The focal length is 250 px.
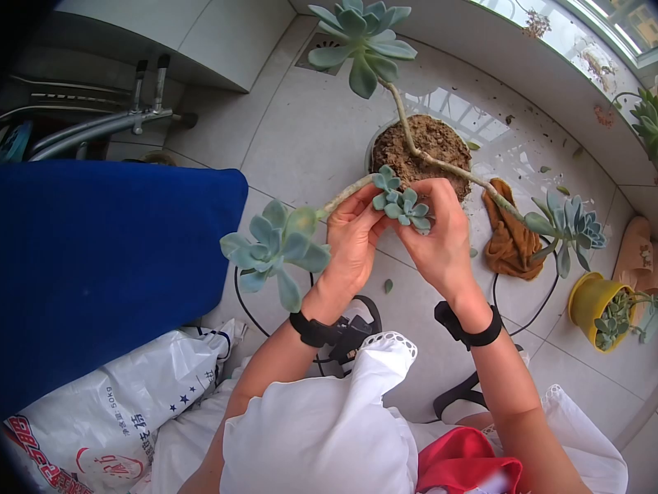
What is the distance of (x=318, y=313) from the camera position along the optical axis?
1.000 feet

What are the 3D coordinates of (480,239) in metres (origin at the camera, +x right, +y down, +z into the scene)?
(0.280, -0.016, 0.414)

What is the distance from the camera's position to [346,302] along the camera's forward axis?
1.042ft

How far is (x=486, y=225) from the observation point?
0.41m

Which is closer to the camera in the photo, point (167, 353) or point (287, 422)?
point (287, 422)

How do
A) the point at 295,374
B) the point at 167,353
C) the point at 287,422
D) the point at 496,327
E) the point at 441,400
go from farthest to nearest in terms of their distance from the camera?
1. the point at 441,400
2. the point at 167,353
3. the point at 295,374
4. the point at 496,327
5. the point at 287,422

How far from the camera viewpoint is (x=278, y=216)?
0.21 meters

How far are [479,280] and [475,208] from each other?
0.458 ft

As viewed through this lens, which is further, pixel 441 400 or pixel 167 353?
pixel 441 400

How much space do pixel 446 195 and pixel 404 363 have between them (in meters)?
0.19

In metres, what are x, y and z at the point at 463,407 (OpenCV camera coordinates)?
(0.277, 0.340, 0.401)

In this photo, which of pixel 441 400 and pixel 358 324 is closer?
pixel 358 324

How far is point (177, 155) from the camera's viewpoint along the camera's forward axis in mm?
546

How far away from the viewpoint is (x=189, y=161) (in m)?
0.54

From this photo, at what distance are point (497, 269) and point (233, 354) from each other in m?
0.65

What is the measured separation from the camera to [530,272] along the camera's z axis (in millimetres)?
372

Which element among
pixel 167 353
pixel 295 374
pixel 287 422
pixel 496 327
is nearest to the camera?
pixel 287 422

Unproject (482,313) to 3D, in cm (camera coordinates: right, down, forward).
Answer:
(18.1, 7.8, 25.3)

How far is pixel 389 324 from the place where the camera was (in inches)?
19.07

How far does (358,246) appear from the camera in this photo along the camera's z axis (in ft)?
0.97

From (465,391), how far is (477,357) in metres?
0.24

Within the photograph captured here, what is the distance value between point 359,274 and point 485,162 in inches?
65.00

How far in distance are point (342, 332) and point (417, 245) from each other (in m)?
0.15
